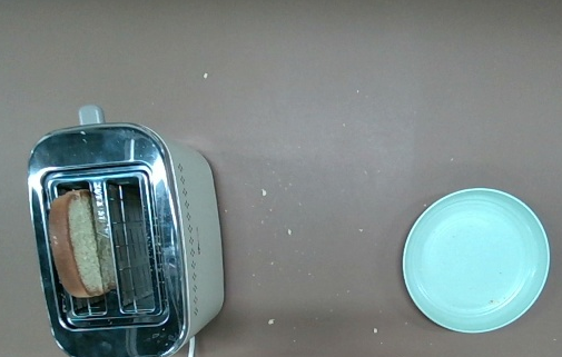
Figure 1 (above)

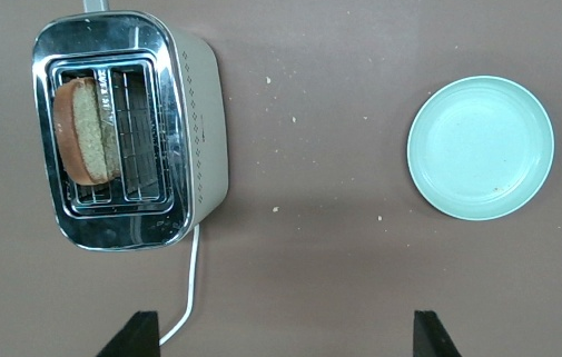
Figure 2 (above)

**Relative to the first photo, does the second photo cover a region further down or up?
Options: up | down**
down

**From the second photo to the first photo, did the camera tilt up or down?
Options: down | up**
up

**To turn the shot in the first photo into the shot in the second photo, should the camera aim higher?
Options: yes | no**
no

